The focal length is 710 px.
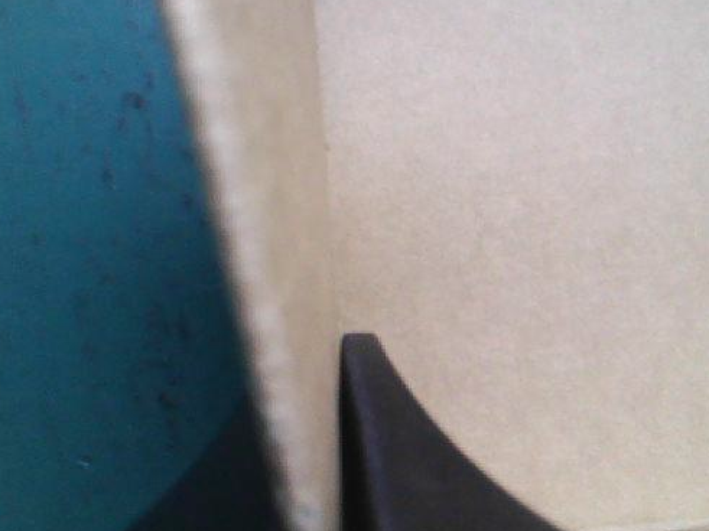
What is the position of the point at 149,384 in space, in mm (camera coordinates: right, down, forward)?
(-50, 29, 176)

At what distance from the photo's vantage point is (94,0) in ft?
0.502

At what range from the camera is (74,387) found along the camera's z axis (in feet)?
0.578

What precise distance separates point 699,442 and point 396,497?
140 millimetres

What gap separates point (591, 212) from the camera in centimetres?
17.2

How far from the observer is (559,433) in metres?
0.186

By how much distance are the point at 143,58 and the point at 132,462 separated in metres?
0.099

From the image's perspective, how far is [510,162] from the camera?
0.169m

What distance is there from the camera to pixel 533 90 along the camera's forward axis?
16.4 centimetres

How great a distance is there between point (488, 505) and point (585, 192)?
0.114m

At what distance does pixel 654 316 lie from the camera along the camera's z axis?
17.9 centimetres

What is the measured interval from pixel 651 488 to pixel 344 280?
0.094 meters

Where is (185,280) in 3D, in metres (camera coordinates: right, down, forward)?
(-0.041, 0.004, 0.170)

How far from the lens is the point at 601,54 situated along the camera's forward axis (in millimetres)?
163

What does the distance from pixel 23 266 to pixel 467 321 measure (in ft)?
0.352

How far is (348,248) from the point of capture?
0.172 m

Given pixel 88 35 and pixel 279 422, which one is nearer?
pixel 279 422

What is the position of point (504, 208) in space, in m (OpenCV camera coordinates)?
(0.036, -0.014, 0.171)

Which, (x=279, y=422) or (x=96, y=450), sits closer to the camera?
(x=279, y=422)
